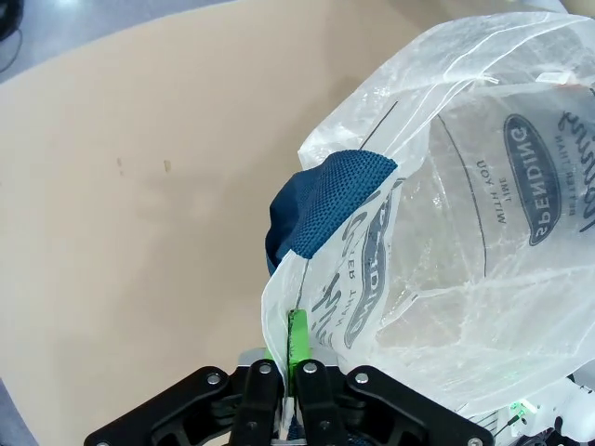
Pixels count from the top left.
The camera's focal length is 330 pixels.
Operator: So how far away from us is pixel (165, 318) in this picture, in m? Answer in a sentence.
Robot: From the lens, pixel (165, 318) is about 0.373 meters away.
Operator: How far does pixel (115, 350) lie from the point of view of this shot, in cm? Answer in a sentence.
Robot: From the viewpoint of this photo, pixel (115, 350) is 36.4 centimeters away.
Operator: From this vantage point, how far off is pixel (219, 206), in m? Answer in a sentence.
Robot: The distance from the camera to pixel (219, 206) is 0.373 meters.
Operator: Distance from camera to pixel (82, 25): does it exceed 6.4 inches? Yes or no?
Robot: Yes
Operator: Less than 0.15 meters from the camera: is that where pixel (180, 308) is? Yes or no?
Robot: No
